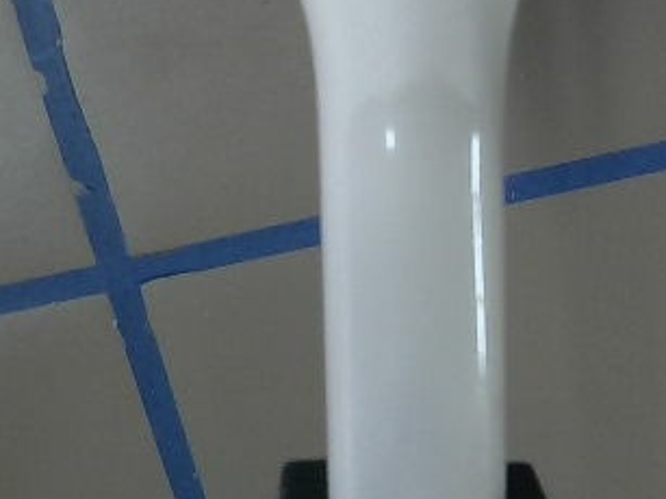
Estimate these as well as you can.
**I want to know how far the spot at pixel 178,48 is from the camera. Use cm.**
26.5 cm or so.

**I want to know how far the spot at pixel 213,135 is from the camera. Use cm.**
27.9 cm or so.

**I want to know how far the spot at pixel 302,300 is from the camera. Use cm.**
31.1 cm or so.

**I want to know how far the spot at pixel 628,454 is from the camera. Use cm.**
35.9 cm or so.

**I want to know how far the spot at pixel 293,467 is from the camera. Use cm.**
16.1 cm or so.

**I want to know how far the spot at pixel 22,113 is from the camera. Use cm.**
26.9 cm or so.

